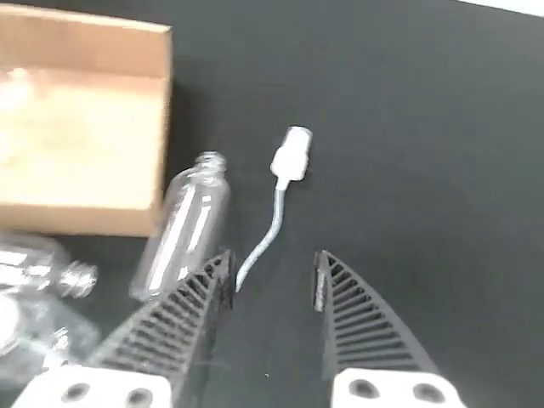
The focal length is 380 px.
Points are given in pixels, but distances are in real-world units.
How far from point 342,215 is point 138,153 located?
0.521 feet

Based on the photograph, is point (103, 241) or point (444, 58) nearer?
point (103, 241)

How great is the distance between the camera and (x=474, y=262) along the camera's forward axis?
0.29 metres

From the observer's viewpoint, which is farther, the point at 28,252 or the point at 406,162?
the point at 406,162

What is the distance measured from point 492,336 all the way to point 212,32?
1.075 feet

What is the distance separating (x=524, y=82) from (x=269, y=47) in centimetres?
24.8

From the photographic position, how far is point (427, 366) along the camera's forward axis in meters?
0.08

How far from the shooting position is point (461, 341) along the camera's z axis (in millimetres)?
266

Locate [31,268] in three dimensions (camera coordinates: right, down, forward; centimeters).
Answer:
(-13.6, 3.9, 22.4)

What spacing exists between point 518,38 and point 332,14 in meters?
0.20

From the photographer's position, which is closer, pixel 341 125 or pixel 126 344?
pixel 126 344

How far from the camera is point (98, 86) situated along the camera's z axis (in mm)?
305

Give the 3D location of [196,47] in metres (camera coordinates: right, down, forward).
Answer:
(-0.061, -0.133, 0.336)

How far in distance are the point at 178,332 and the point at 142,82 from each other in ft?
0.87

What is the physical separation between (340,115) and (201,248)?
171 millimetres

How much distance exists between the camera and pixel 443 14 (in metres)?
0.40

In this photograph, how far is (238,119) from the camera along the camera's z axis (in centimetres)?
31.2

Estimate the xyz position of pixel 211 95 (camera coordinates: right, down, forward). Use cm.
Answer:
(-4.6, -8.6, 31.8)

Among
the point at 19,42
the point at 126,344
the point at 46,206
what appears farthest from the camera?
the point at 19,42

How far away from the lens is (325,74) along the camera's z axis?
34.2 cm

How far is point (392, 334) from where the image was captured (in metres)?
0.09

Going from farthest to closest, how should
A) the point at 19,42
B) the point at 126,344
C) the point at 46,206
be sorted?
the point at 19,42 → the point at 46,206 → the point at 126,344

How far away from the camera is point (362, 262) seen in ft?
0.92
